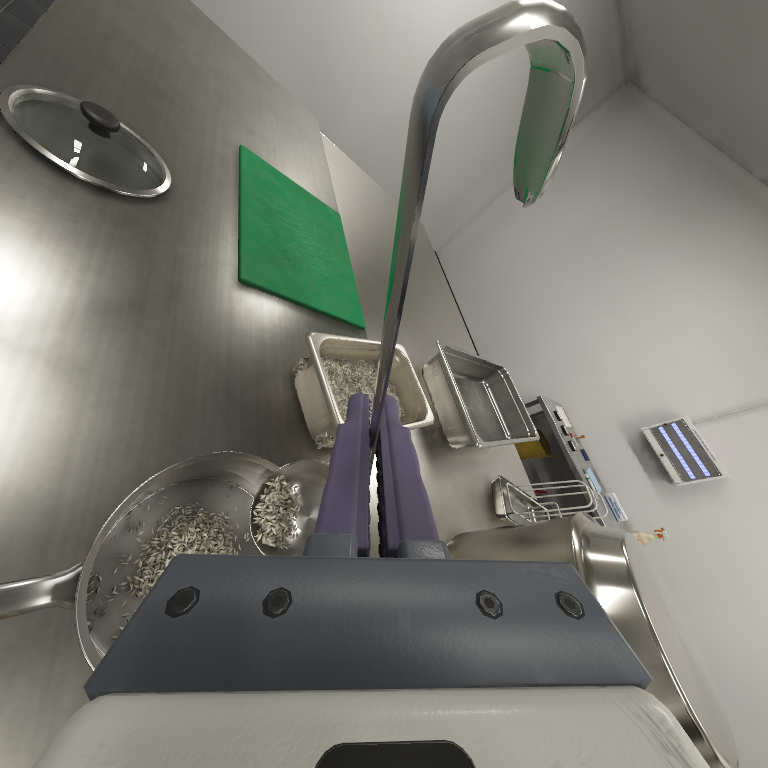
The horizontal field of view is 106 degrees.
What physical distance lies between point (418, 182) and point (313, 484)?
11.07 inches

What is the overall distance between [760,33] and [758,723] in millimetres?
4316

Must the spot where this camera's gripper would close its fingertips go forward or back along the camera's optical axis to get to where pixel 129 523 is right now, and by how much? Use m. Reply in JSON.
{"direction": "forward", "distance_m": 0.109}

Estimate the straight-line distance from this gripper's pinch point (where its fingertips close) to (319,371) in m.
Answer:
0.268

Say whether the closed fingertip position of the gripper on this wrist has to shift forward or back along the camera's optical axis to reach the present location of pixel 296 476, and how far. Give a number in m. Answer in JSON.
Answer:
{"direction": "forward", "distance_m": 0.109}

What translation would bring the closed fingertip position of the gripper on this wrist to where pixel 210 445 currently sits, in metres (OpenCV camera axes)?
(-0.214, 0.065, 0.193)

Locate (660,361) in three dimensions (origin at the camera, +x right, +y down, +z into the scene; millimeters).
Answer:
(2440, -199, 2504)

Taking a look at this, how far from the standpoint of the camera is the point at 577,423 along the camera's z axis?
2.860 m

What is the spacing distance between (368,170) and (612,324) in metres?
3.134

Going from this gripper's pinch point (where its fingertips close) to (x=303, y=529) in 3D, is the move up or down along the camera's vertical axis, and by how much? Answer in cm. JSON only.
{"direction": "down", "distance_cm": 12.1}

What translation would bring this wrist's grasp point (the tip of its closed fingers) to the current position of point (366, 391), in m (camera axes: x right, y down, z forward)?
(-0.028, 0.002, 0.406)

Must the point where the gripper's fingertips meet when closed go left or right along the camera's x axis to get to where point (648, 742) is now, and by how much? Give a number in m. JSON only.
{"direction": "right", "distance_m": 0.040}

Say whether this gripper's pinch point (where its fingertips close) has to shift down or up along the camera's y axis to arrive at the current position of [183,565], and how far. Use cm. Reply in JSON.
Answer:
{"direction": "down", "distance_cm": 2.0}

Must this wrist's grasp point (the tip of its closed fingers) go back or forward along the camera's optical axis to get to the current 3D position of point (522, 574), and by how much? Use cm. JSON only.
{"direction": "back", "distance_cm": 11.1}

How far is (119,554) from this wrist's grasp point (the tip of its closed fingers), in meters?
0.295

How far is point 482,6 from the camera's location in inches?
93.97

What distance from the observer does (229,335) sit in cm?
44.9

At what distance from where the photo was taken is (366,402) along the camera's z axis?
15.2 cm

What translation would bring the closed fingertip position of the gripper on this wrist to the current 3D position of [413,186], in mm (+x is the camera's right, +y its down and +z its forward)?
(12, -46, -120)

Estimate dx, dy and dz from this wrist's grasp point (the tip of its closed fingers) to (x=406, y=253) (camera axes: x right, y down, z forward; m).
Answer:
(0.011, -0.039, -0.112)
